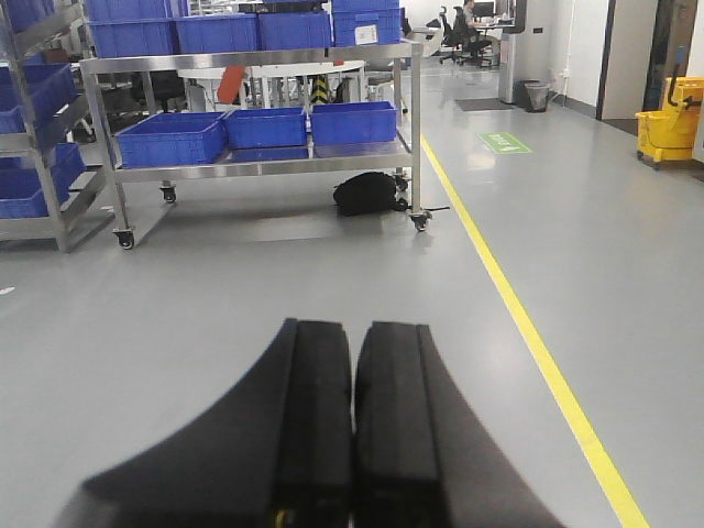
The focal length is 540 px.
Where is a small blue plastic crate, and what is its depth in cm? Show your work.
Position in the image: (167, 140)
Edge pixels: (119, 142), (226, 136)
Apparent size = √((226 − 119)² + (142 − 136)²) = 107 px
Real size ≈ 51.1 cm
Distance = focal length × real size ÷ apparent size = 540 × 51.1 ÷ 107 = 257.9 cm
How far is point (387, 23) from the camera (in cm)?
246.0
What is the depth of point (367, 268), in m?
2.275
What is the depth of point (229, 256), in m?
2.472
